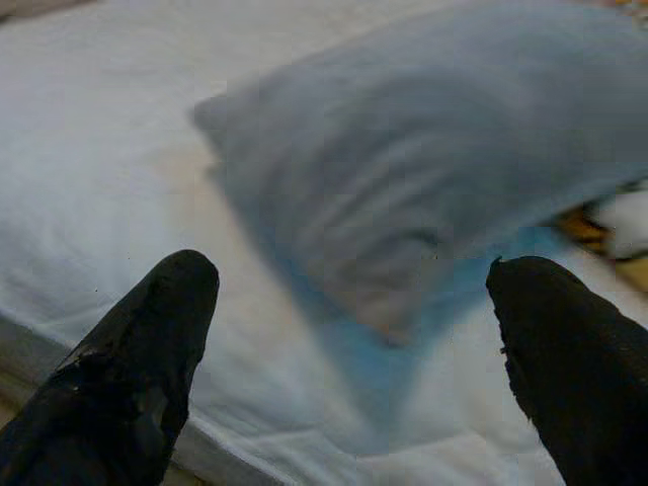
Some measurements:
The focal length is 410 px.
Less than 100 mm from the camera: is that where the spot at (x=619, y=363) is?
yes
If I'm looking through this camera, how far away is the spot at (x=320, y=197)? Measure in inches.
Around 8.8 in.
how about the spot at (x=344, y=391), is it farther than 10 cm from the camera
yes
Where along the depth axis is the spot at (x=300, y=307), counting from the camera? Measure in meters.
About 0.297 m.
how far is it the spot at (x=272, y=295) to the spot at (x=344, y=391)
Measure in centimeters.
~8.5 cm
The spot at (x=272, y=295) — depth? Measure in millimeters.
The depth is 304 mm.
